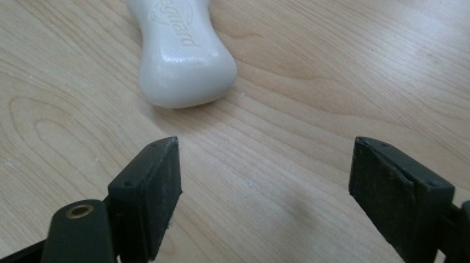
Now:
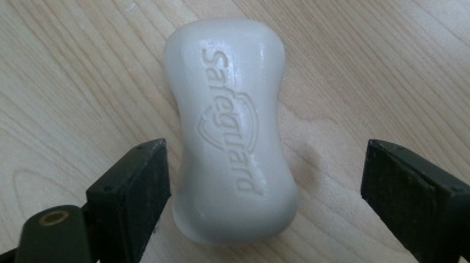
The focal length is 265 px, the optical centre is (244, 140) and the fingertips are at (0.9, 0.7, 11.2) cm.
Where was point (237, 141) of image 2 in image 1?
[178, 19]
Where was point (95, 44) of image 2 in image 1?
[77, 14]
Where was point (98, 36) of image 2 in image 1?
[79, 10]
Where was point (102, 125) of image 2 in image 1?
[83, 60]
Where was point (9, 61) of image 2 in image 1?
[12, 31]
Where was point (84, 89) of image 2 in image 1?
[69, 40]
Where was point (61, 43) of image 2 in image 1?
[52, 16]
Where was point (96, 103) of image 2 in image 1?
[78, 48]
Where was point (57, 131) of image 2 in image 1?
[47, 68]
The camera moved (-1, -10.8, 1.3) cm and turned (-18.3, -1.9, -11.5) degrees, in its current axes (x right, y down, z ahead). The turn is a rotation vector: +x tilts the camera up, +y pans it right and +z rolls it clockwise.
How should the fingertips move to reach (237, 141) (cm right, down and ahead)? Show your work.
Same point in image 1: (178, 19)
Lens distortion: small
Without the rotation = (178, 19) rotated by (18.3, 1.9, 11.5) degrees = (213, -118)
Parallax in y = -118 − 141 = -259 px
Pixels from centre = -118 − 140 = -258 px
Depth = (focal length × move down − pixels from centre × move ahead) ÷ parallax = (265 × (-10.8) − (-258) × 1.3) ÷ (-259) = (-2862 − (-335.4)) ÷ (-259) = -2526.6 ÷ (-259) = 9.8 cm
Right of the camera = (x − centre x) × depth ÷ focal length = (237 − 244) × 9.8 ÷ 265 = -0.3 cm
Down from the camera = (y − centre y) × depth ÷ focal length = (141 − 140) × 9.8 ÷ 265 = 0.0 cm
Offset = (right, down, depth) − fingertips = (-0.3, 0.0, 9.8) − (0.9, 0.7, 11.2) = (-1.2, -0.7, -1.4) cm
If I closed now, would that point be between the fingertips? maybe
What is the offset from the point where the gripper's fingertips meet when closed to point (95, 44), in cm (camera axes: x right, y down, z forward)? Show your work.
Same point in image 1: (77, 14)
Lens distortion: small
Without the rotation = (77, 14) rotated by (18.3, 1.9, 11.5) degrees = (91, -151)
Parallax in y = -151 − 44 = -195 px
Pixels from centre = -151 − 140 = -291 px
Depth = (focal length × move down − pixels from centre × move ahead) ÷ parallax = (265 × (-10.8) − (-291) × 1.3) ÷ (-195) = (-2862 − (-378.3)) ÷ (-195) = -2483.7 ÷ (-195) = 12.7 cm
Right of the camera = (x − centre x) × depth ÷ focal length = (95 − 244) × 12.7 ÷ 265 = -7.1 cm
Down from the camera = (y − centre y) × depth ÷ focal length = (44 − 140) × 12.7 ÷ 265 = -4.6 cm
Offset = (right, down, depth) − fingertips = (-7.1, -4.6, 12.7) − (0.9, 0.7, 11.2) = (-8.0, -5.3, 1.5) cm
If I closed now, would that point be between the fingertips? no
